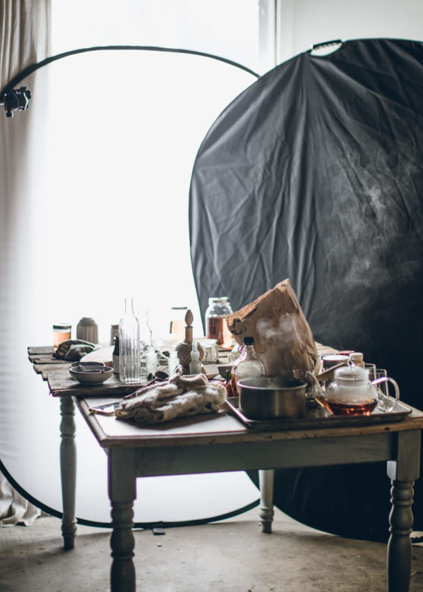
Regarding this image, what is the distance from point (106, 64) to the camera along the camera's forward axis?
2751 mm

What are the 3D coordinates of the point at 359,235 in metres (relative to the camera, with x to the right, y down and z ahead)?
(0.56, -0.23, 2.65)

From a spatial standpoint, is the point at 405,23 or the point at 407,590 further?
the point at 405,23

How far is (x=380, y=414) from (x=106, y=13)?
206 cm

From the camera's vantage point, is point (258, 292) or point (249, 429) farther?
point (258, 292)

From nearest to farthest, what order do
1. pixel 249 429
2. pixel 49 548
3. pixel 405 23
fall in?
pixel 249 429
pixel 49 548
pixel 405 23

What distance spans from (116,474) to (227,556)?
1110mm

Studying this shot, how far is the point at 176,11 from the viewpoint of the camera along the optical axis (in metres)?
2.89

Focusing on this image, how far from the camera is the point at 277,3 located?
9.59 ft

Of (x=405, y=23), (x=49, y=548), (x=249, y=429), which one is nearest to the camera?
(x=249, y=429)

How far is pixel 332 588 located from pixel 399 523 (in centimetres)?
65

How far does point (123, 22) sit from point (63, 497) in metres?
1.91

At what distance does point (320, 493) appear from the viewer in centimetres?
260

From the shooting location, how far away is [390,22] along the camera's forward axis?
3028 mm

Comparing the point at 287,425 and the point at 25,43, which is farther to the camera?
the point at 25,43

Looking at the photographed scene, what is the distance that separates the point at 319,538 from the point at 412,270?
1045 millimetres

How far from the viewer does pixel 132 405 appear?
5.27 ft

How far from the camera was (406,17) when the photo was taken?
3042 mm

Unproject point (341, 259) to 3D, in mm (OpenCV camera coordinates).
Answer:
(505, -143, 2689)

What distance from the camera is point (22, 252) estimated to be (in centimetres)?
270

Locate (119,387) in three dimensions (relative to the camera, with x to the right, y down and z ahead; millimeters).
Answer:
(-252, 251, 1893)

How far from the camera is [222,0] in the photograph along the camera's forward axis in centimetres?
294

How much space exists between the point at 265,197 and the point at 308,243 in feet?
0.86
